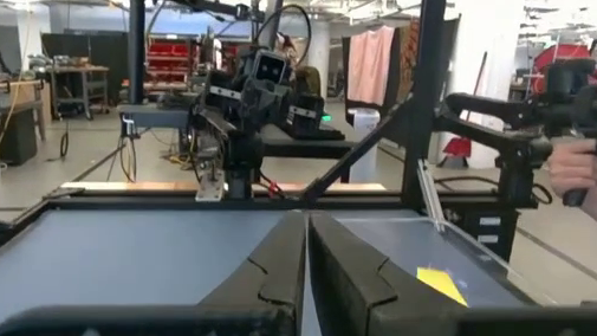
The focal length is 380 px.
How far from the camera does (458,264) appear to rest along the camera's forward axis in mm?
594

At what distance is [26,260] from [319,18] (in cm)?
480.8

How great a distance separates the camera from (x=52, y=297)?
0.445 m

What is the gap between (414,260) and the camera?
598 millimetres

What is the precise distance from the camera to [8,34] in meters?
4.520

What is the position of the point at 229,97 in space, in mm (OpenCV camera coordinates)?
(-105, -107, 578)

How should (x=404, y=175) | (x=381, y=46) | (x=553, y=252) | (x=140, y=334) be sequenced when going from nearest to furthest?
(x=140, y=334) → (x=404, y=175) → (x=553, y=252) → (x=381, y=46)

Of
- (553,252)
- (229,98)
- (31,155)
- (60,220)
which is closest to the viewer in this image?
(229,98)

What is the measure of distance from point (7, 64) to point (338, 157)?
17.354 feet

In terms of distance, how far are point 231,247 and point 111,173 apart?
3.441m

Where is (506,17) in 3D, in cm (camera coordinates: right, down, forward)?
(218.1, -158.7, 412.3)

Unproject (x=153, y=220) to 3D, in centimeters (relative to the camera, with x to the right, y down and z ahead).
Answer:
(-26.5, 9.6, 68.3)

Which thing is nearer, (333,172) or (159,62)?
(333,172)

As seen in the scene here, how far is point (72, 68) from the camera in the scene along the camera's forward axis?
4.838 meters

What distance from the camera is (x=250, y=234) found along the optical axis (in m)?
0.652

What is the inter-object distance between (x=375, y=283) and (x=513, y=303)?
0.527 m

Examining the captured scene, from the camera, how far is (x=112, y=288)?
47.5 centimetres

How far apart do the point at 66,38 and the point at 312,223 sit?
588.4cm

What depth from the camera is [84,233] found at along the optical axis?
24.11 inches

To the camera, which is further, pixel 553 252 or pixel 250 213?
pixel 553 252

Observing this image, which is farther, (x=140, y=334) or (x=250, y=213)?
(x=250, y=213)

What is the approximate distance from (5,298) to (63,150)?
14.721 feet

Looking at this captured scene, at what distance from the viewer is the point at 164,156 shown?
417.6cm
